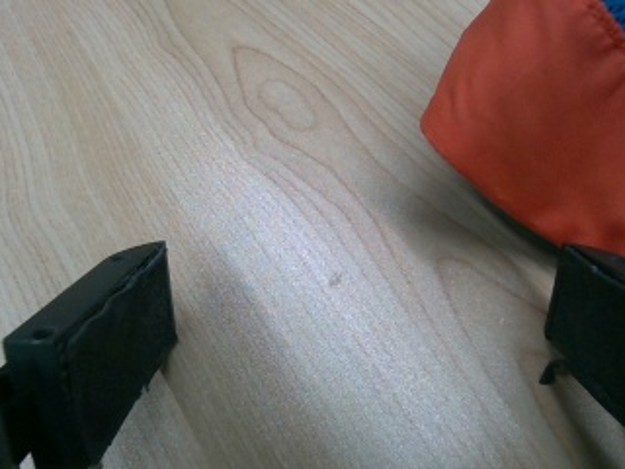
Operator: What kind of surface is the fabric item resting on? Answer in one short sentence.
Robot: It is resting on a light surface with a wood-grain pattern.
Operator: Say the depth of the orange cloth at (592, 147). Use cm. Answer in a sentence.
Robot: Its depth is about 8.5 cm.
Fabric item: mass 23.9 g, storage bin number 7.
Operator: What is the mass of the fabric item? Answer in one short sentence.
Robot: The fabric item has a mass of 23.9 g.
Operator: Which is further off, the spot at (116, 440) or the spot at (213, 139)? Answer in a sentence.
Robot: I'd go with the spot at (213, 139).
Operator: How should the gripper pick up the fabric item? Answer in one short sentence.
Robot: Move over to the right, then close the jaws gently on a fold of the fabric and lift slowly.
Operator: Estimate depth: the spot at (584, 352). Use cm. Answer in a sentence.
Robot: It's roughly 7.5 cm from the lens.
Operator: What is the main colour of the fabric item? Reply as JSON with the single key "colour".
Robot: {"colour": "orange-red"}
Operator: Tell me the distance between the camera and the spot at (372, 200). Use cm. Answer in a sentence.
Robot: I'd say 11.5 cm.
